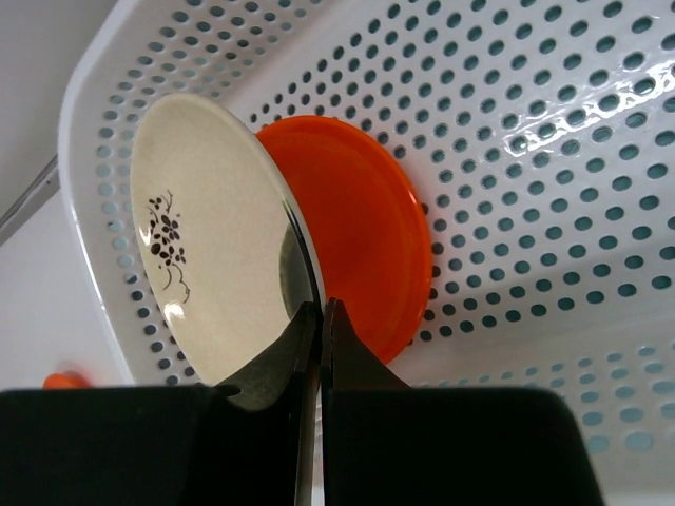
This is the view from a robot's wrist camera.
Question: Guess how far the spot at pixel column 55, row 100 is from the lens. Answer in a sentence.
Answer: The spot at pixel column 55, row 100 lies at roughly 35.5 cm from the camera.

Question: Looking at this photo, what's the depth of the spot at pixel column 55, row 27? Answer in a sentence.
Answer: The camera is separated from the spot at pixel column 55, row 27 by 28.0 cm.

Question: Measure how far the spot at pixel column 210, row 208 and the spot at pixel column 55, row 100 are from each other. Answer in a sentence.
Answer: Measured point to point, the spot at pixel column 210, row 208 and the spot at pixel column 55, row 100 are 27.3 cm apart.

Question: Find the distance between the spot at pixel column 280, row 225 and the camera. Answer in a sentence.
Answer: The distance from the camera to the spot at pixel column 280, row 225 comes out to 16.0 cm.

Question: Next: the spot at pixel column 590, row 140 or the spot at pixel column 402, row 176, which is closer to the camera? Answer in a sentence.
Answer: Of the spot at pixel column 590, row 140 and the spot at pixel column 402, row 176, the camera is closer to the spot at pixel column 590, row 140.

